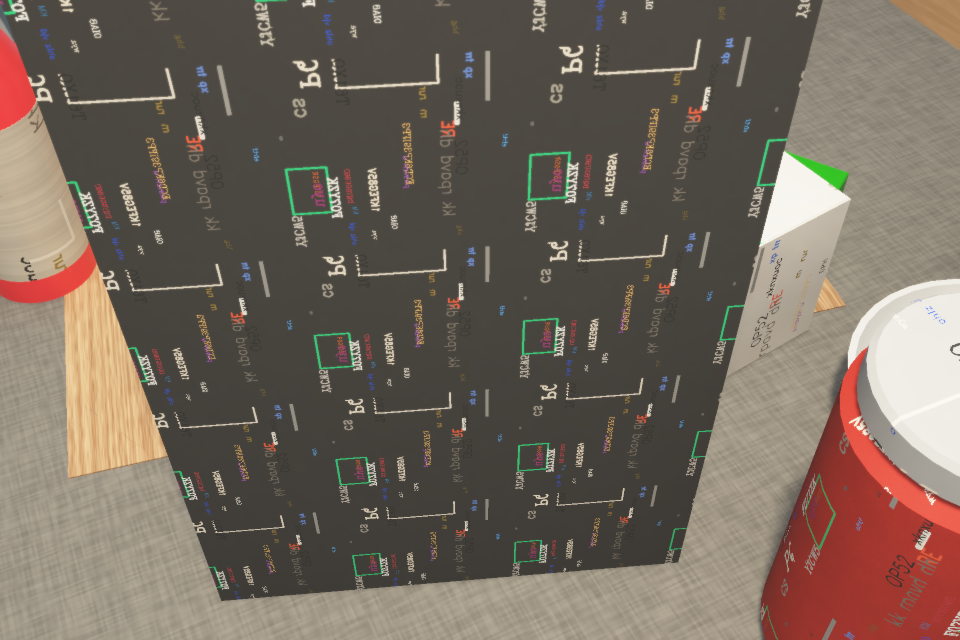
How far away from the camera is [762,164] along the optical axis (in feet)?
0.914

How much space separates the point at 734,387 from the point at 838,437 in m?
0.175

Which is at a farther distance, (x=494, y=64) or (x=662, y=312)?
(x=662, y=312)

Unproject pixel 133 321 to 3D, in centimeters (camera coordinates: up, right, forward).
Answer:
(0.0, -9.8, 29.9)

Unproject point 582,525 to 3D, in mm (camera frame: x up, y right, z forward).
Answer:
(-77, 39, 400)

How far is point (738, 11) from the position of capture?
244 millimetres

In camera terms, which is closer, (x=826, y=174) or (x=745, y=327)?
(x=745, y=327)

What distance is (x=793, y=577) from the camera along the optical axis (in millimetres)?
363

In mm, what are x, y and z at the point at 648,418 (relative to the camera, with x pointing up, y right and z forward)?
(-33, 56, 355)

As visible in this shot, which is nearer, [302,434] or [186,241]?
[186,241]

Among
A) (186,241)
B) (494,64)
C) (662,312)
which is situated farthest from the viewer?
(662,312)

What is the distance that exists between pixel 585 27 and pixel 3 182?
33.1cm

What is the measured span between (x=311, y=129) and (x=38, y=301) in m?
0.326

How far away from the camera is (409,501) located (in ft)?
1.239

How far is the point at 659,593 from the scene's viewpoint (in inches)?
16.47

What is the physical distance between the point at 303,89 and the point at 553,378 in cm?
13.0

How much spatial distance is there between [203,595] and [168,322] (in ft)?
0.528

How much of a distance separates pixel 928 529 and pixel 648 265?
105 mm

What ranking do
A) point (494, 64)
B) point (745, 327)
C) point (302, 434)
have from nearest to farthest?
point (494, 64)
point (302, 434)
point (745, 327)

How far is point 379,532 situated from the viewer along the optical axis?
391mm

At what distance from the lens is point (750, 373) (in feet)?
1.627

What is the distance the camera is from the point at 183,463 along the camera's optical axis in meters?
0.349

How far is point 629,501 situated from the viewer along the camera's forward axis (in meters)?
0.391
